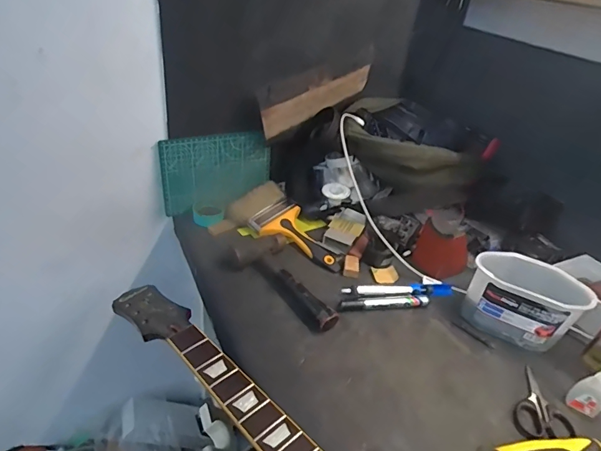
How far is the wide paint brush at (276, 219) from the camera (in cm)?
75.0
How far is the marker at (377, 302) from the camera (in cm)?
63.2
